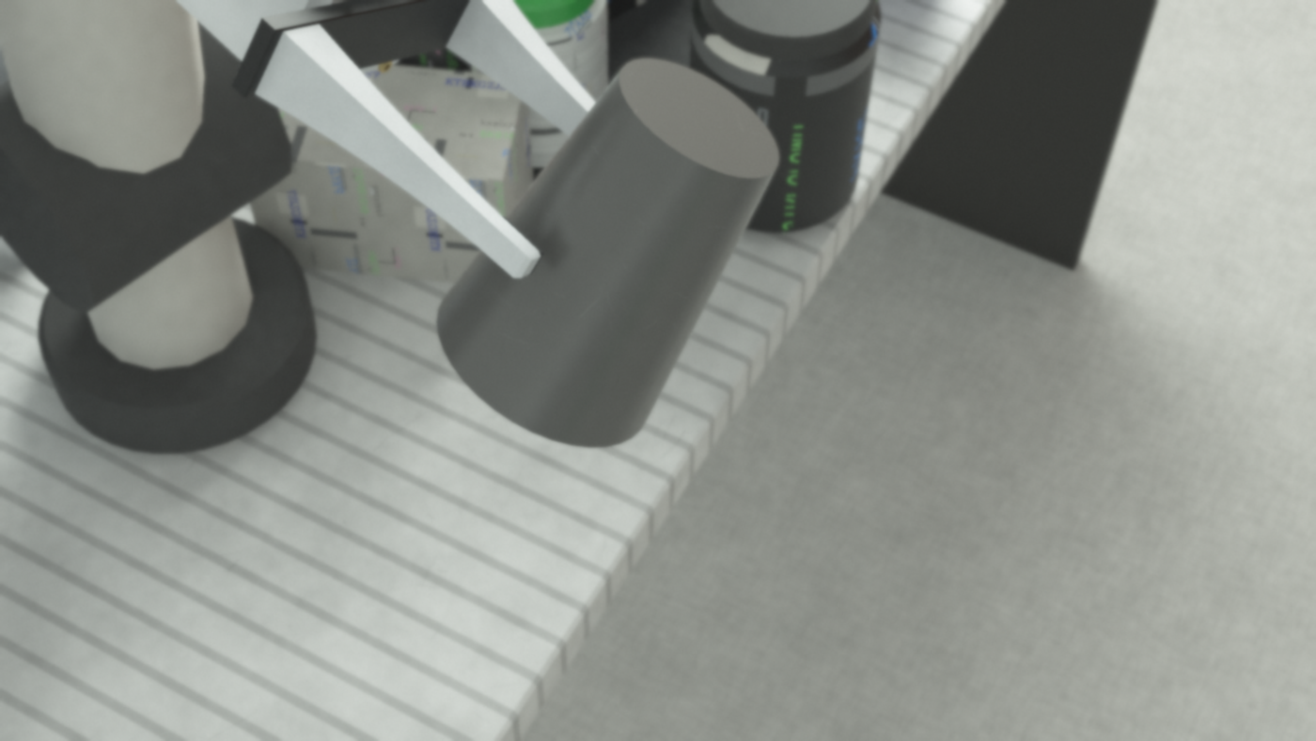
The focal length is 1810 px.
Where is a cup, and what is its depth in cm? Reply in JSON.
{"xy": [612, 258], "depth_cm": 47.5}
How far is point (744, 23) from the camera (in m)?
0.820
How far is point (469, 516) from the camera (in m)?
0.821
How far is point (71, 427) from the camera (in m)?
0.848
